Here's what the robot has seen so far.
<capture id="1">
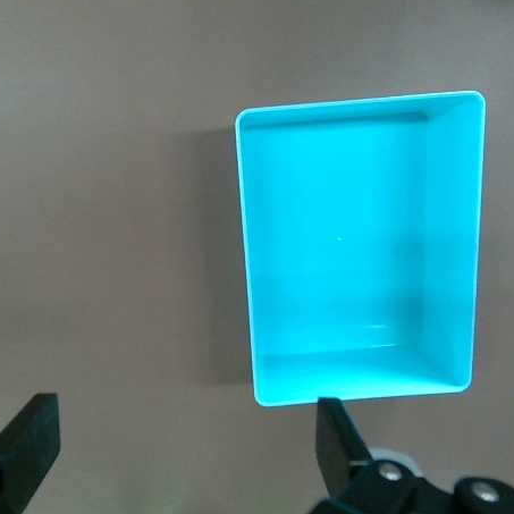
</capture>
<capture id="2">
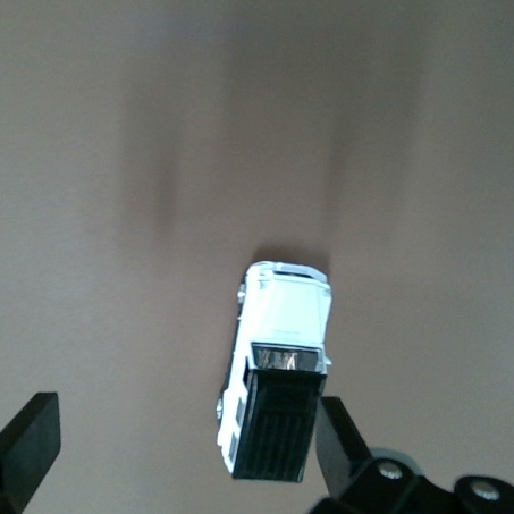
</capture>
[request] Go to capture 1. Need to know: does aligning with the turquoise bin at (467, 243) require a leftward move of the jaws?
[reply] No
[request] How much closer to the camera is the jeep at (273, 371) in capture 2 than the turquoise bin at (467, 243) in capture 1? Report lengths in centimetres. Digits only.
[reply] 22.6
